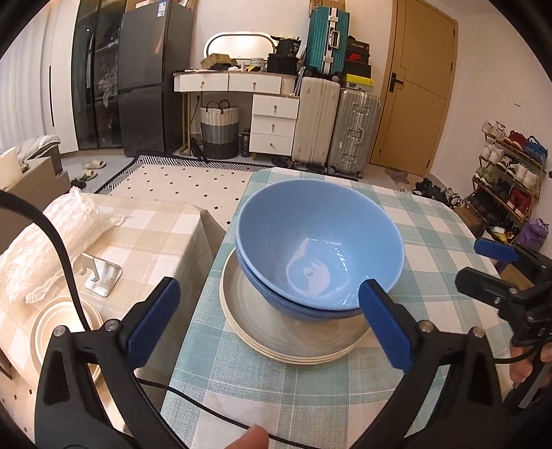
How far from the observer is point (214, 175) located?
5.963 ft

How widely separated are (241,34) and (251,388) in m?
2.626

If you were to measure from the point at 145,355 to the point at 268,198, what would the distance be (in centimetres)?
24.1

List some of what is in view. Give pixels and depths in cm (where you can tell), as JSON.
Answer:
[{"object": "black cable", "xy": [204, 408]}, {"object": "small metal stand", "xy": [102, 274], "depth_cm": 38.3}, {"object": "teal checked table", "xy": [433, 235], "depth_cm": 51.1}, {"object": "beige checked cloth", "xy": [151, 235], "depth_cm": 52.5}, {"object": "cream plate", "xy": [58, 320]}]

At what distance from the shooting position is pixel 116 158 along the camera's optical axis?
198.1cm

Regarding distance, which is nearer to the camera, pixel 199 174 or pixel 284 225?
pixel 284 225

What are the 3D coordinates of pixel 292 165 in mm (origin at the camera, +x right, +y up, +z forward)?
(165, 588, 2101)

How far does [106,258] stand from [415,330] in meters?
0.614

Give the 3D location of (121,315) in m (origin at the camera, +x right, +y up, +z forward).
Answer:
(-0.313, -0.190, 0.328)

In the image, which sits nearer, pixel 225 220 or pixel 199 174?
pixel 225 220

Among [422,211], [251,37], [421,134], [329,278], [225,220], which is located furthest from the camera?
[421,134]

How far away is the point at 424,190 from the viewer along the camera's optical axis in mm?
1970

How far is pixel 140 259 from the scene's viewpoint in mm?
456

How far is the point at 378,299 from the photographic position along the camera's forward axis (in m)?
0.087

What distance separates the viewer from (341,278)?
11.11 inches

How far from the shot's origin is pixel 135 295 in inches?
14.71

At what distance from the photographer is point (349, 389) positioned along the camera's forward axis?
0.207 metres

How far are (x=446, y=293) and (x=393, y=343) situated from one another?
17.03 inches
